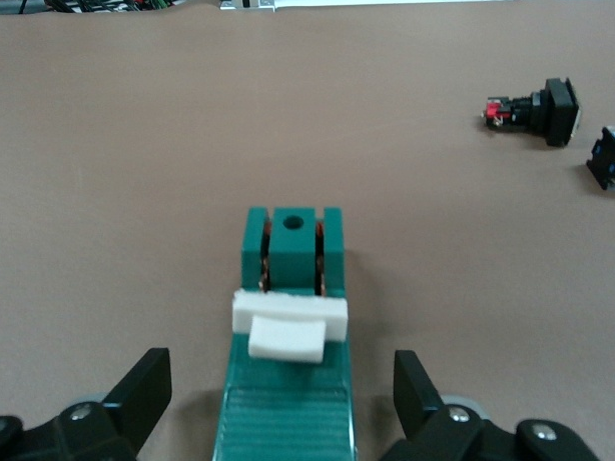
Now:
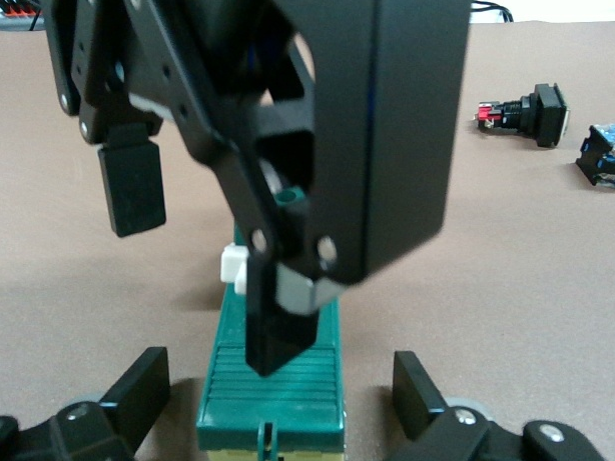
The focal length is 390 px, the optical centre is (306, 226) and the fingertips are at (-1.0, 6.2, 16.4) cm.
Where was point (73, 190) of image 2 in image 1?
[74, 200]
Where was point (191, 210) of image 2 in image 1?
[193, 222]
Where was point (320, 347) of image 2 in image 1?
[331, 388]
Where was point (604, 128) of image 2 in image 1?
out of view
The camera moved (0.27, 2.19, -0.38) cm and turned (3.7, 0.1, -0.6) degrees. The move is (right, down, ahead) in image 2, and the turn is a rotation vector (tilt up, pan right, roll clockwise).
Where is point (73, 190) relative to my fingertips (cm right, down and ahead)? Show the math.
In image 1: (74, 200)
Lens distortion: small
Without the rotation = (74, 200) rotated by (-3.7, -0.1, 0.6) degrees = (74, 223)
Shift in y = 223 - 190 = 33 px
Pixels from centre = 223 - 226 = -3 px
Depth = (focal length * move down - pixels from centre * move ahead) / shift = (390 * 2.19 - (-3) * (-0.38)) / 33 = (854.1 - 1.14) / 33 = 852.96 / 33 = 25.8 cm
Right of the camera ≈ -15.6 cm
Down from the camera ≈ -2.4 cm
Offset = (right, down, depth) - fingertips = (-15.6, -2.4, 25.8) - (-1.0, 6.2, 16.4) = (-14.6, -8.6, 9.4) cm
Would closing now pinch that exact spot? no
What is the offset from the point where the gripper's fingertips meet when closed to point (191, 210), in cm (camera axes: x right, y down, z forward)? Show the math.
In image 1: (193, 222)
Lens distortion: small
Without the rotation = (193, 222) rotated by (-3.7, -0.1, 0.6) degrees = (192, 246)
Shift in y = 246 - 210 = 36 px
Pixels from centre = 246 - 226 = 20 px
Depth = (focal length * move down - pixels from centre * move ahead) / shift = (390 * 2.19 - 20 * (-0.38)) / 36 = (854.1 - (-7.6)) / 36 = 861.7 / 36 = 23.9 cm
Right of the camera = (x - centre x) * depth / focal length = (191 - 306) * 23.9 / 390 = -7.0 cm
Down from the camera = (y - centre y) * depth / focal length = (210 - 226) * 23.9 / 390 = -1.0 cm
Offset = (right, down, depth) - fingertips = (-7.0, -1.0, 23.9) - (-1.0, 6.2, 16.4) = (-6.0, -7.2, 7.5) cm
Would closing now pinch that exact spot? no
